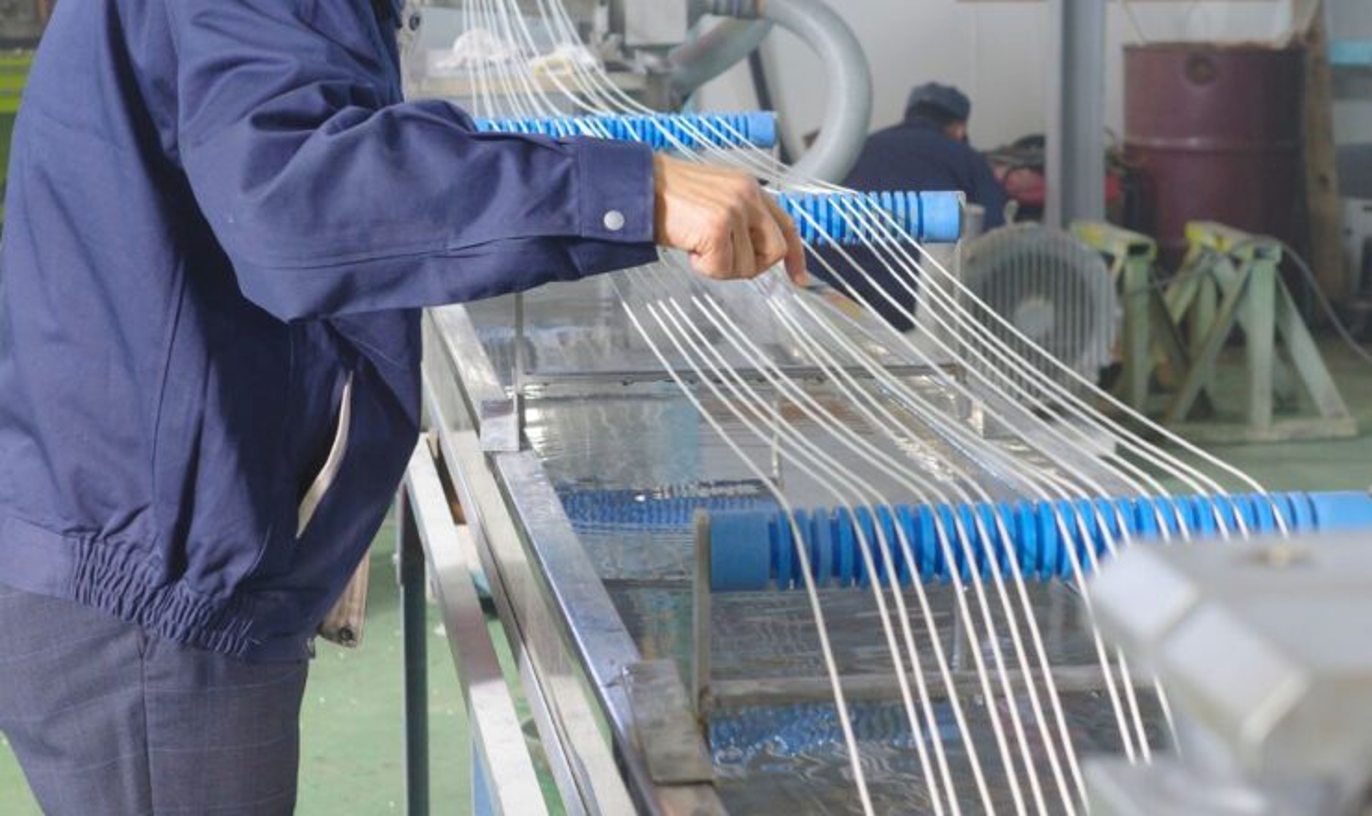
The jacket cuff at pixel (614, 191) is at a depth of 370.5 cm.
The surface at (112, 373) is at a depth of 395.0 cm.
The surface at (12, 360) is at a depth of 402.0 cm.
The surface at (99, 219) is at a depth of 392.8 cm.
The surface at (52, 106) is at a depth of 393.9 cm.
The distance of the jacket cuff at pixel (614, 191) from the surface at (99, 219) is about 76.4 cm.
